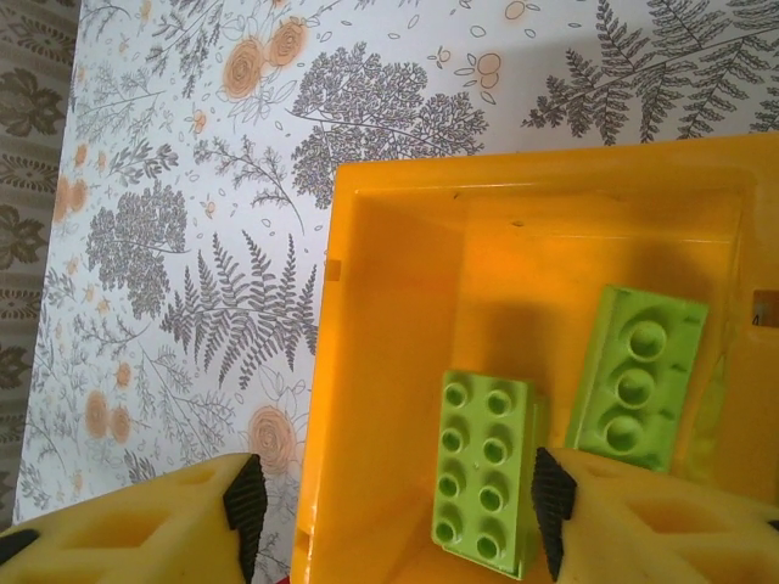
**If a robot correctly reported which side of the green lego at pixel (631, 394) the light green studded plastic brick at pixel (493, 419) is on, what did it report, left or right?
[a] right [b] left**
[b]

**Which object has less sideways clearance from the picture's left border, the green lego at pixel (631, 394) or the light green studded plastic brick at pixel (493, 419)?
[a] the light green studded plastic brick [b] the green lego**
[a]

